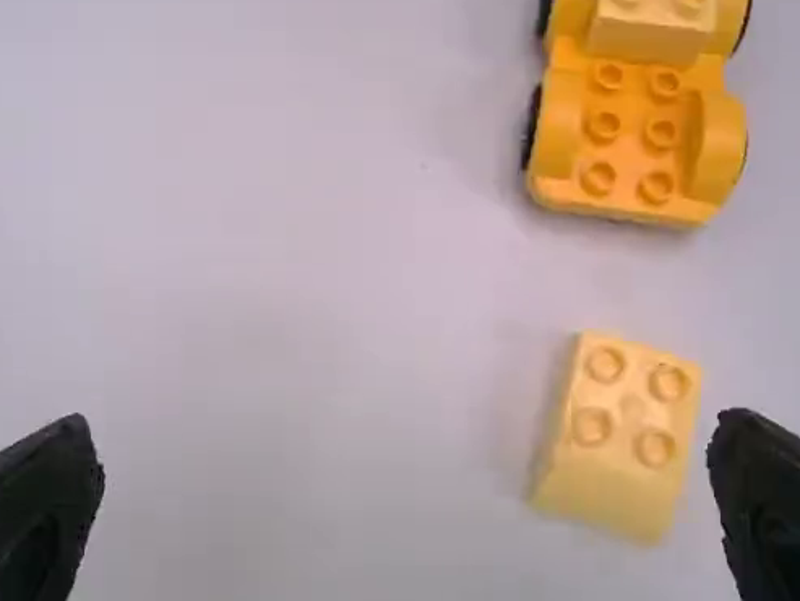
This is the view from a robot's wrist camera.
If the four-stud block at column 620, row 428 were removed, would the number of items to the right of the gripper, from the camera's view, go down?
yes

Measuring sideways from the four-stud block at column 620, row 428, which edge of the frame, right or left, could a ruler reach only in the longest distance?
left

